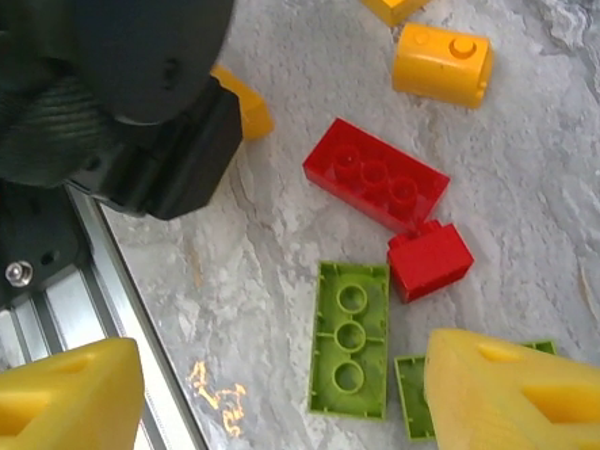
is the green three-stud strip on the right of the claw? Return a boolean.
true
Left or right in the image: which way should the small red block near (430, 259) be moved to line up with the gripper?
left
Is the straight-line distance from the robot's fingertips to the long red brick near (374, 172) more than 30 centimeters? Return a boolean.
false
